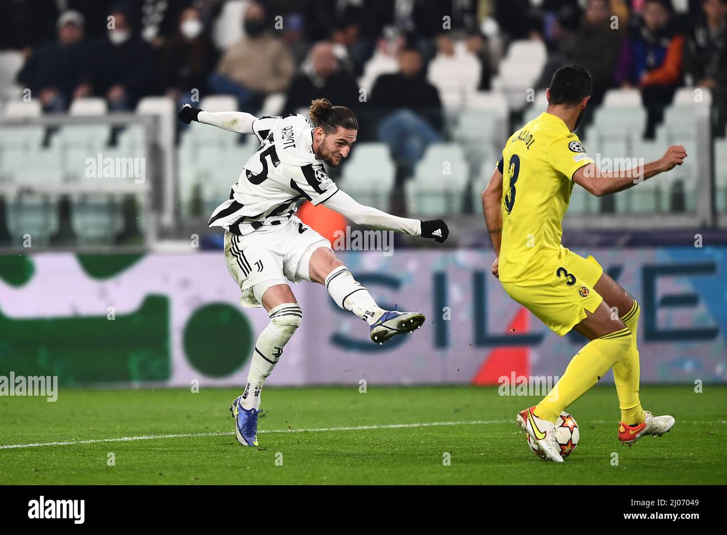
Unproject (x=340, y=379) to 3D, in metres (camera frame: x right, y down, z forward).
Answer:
(-0.24, 1.14, 11.70)

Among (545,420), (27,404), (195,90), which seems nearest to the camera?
(545,420)

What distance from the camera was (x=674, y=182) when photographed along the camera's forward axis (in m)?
11.8

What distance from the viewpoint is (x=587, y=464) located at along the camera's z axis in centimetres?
637

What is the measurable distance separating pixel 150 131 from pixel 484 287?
12.8 feet

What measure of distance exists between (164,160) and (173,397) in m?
2.65

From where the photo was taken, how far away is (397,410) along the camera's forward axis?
31.8 feet

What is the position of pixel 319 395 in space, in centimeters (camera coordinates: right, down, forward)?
(-42, 121, 1093)

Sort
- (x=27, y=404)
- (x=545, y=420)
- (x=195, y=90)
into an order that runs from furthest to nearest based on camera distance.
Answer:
(x=195, y=90), (x=27, y=404), (x=545, y=420)

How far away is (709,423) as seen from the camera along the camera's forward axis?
27.6ft

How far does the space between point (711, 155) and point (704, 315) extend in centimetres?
163

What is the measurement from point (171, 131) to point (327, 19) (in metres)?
3.81

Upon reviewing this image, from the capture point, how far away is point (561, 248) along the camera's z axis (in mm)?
6570

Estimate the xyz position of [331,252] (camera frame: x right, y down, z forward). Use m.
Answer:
(-0.21, -0.10, 7.46)

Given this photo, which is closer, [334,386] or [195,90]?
[334,386]

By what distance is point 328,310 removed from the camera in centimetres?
1170

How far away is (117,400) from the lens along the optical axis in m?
10.6

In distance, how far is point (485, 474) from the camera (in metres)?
5.97

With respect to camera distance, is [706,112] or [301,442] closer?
[301,442]

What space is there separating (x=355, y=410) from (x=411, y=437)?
1957 mm

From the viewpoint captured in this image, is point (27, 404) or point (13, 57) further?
point (13, 57)

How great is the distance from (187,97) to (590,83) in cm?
872

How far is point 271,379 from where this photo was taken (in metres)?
11.7
